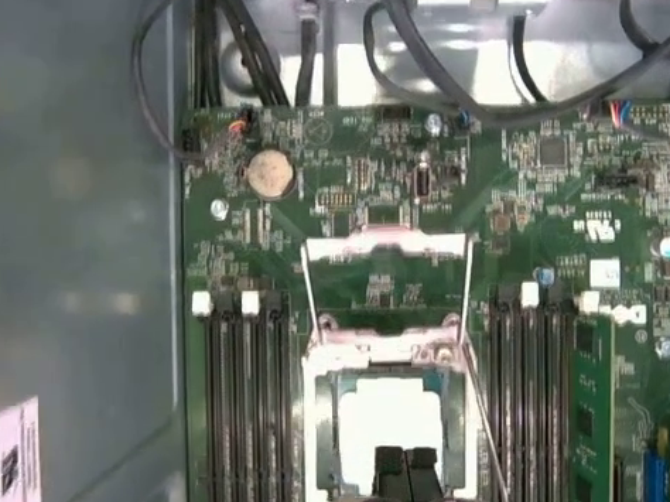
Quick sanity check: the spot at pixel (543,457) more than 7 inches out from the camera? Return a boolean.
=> True
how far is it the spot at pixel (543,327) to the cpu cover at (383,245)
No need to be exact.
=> Around 3 inches.
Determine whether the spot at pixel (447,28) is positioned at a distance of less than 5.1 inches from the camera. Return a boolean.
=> False
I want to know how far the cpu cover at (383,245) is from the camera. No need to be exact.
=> Around 10 inches.
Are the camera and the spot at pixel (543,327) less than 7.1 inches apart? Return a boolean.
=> False
